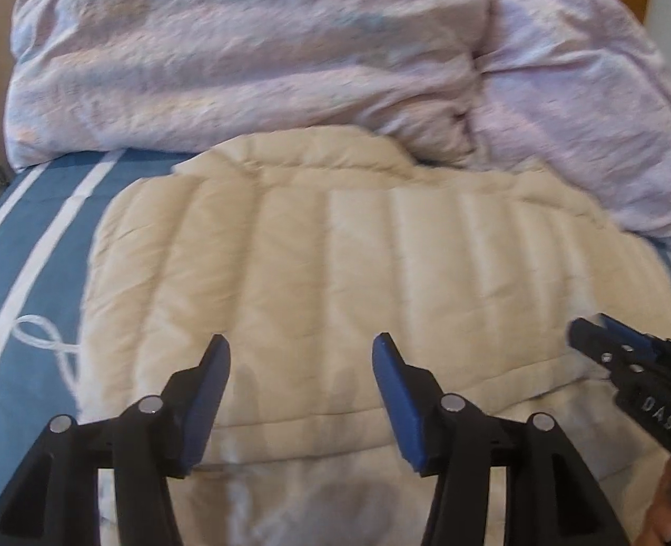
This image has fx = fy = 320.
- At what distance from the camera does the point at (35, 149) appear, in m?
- 0.26 m.
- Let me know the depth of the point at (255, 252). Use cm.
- 18 cm.
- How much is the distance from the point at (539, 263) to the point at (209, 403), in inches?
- 8 in.
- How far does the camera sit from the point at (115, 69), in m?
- 0.23 m.
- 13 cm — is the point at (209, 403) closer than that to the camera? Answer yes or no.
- Yes.
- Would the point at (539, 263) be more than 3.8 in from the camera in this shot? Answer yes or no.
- Yes.
